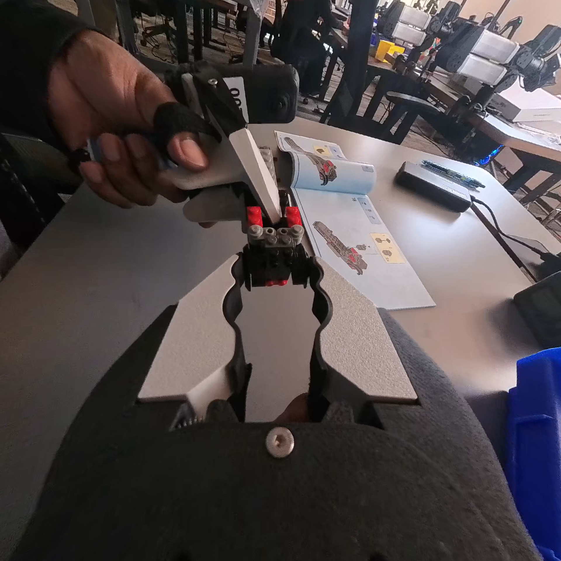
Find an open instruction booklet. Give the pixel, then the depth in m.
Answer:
(358, 230), 0.307 m

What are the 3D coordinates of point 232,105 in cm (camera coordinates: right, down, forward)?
(-3.1, -11.2, 15.0)

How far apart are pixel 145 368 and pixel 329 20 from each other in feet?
12.67

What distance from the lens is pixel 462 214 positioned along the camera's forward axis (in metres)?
0.41

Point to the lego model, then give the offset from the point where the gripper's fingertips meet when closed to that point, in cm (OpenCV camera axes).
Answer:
(274, 258), offset (-0.2, 0.2, -2.3)

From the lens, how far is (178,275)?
0.674 feet

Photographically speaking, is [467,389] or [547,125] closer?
[467,389]

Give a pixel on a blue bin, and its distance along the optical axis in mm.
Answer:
[540, 440], 150 mm

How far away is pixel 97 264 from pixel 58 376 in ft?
0.29

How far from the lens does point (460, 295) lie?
28.2cm

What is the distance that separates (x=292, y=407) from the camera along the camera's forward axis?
16.5 cm

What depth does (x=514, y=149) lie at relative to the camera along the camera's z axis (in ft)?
3.11

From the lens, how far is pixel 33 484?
11.7 centimetres

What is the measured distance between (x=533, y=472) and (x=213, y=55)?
487.7 cm

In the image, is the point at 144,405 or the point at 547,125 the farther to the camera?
the point at 547,125

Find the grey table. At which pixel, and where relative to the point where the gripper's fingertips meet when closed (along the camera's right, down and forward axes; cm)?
(91, 273), offset (-15.0, 0.9, 3.5)

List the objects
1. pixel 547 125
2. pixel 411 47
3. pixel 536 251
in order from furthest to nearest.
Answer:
pixel 411 47
pixel 547 125
pixel 536 251

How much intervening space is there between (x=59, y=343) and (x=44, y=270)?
0.212 ft

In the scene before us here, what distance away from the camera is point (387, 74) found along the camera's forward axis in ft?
4.45

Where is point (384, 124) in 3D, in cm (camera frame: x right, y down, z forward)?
(47.4, -71.0, 107.4)

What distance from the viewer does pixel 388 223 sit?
0.34 metres
